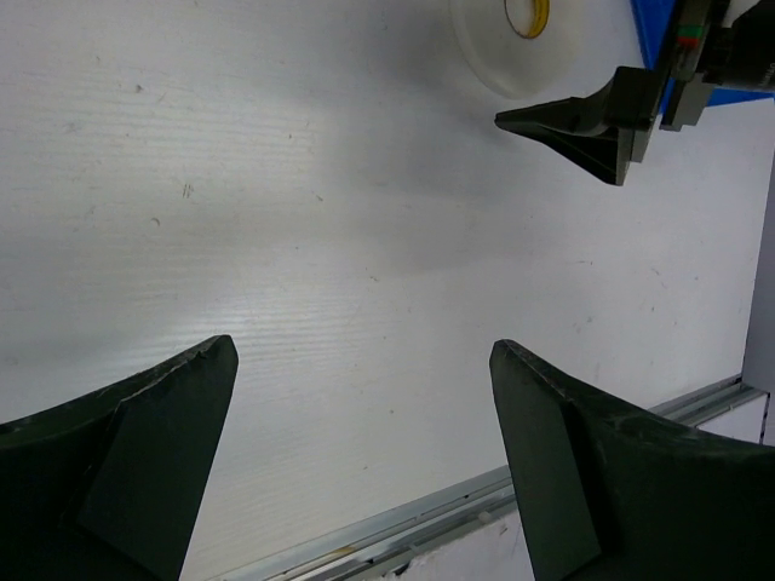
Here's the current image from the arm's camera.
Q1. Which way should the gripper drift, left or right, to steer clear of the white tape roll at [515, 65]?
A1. left

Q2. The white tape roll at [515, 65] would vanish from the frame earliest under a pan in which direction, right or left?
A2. left

